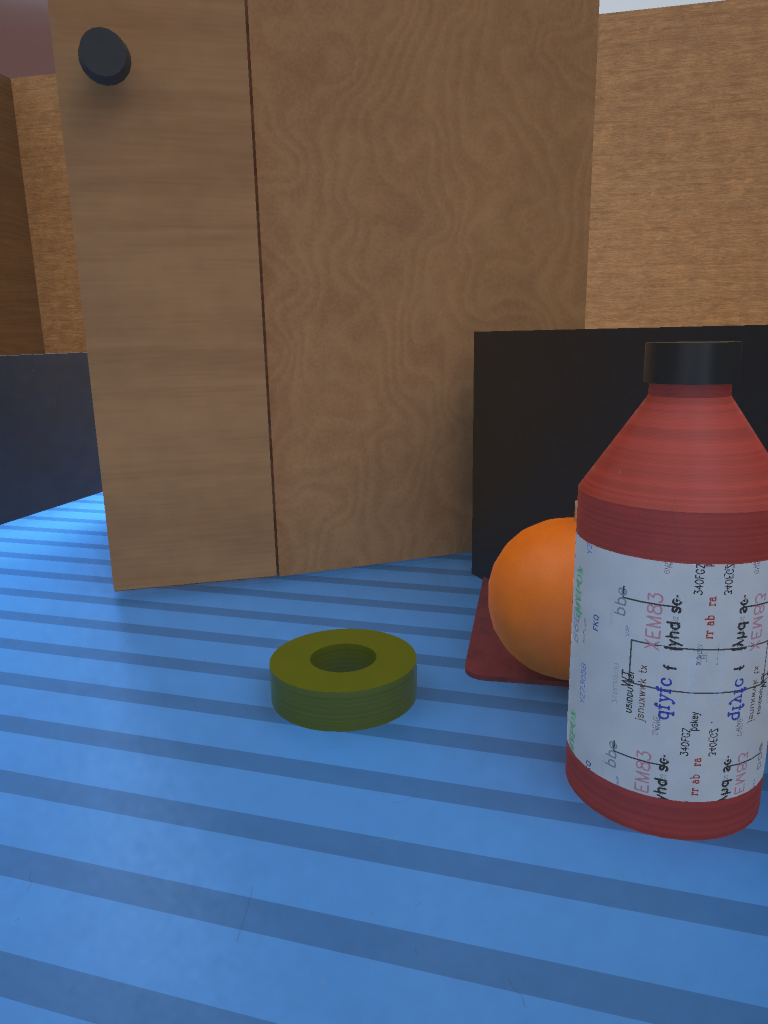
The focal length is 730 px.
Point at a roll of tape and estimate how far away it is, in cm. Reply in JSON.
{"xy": [343, 692], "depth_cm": 31.5}
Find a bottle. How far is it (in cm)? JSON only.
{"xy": [673, 608], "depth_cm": 23.0}
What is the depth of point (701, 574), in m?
0.225
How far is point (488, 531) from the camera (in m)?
0.499
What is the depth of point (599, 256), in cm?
367.4
